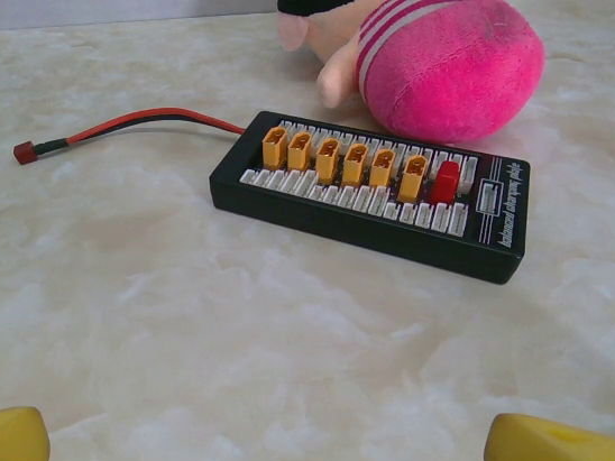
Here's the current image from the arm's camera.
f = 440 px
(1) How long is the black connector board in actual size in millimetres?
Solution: The maximum extent of the black connector board is roughly 141 millimetres.
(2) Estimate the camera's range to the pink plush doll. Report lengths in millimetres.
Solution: The depth of the pink plush doll is 208 millimetres.
